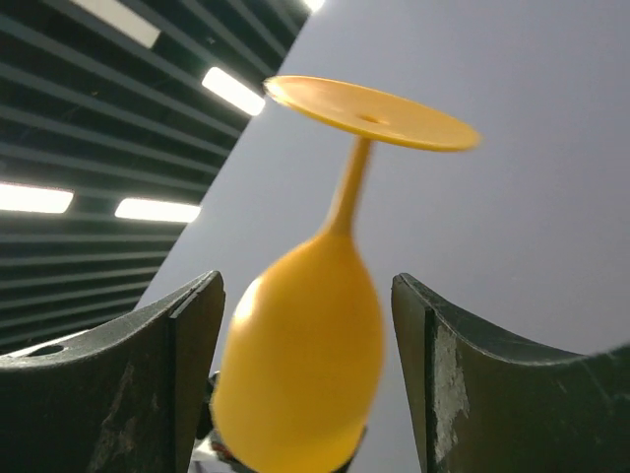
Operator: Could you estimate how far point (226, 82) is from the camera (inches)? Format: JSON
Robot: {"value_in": 91.2}
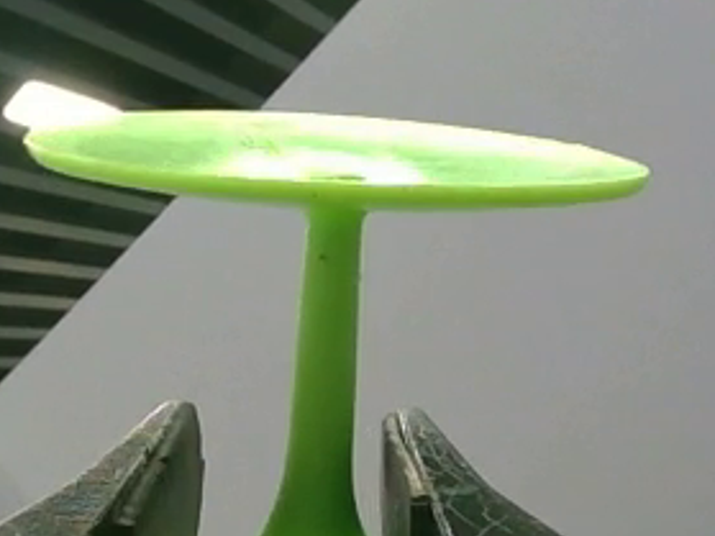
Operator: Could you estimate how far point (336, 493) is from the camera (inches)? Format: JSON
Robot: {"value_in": 5.0}
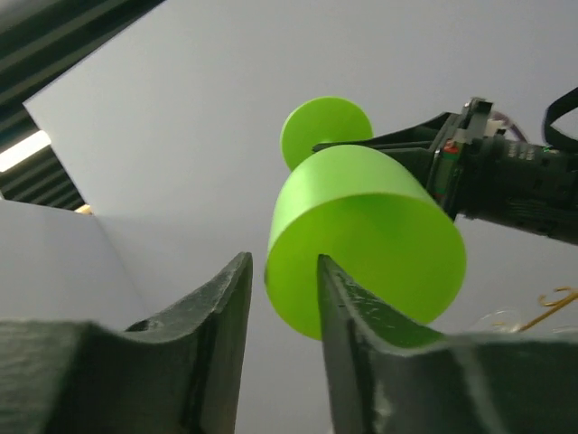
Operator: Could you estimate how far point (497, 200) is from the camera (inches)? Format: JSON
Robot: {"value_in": 8.7}
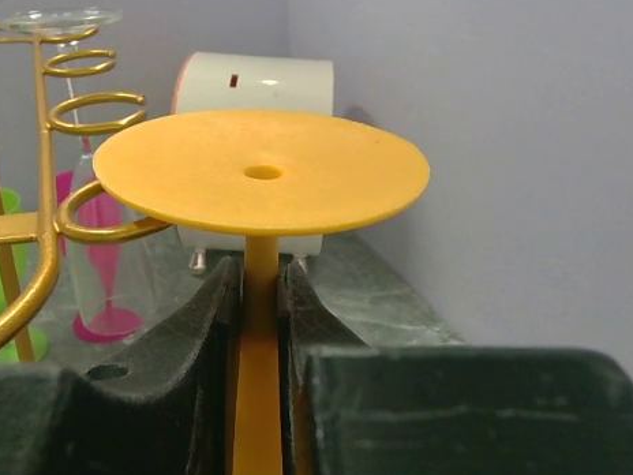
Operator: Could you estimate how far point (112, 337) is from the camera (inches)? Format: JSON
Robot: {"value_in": 22.1}
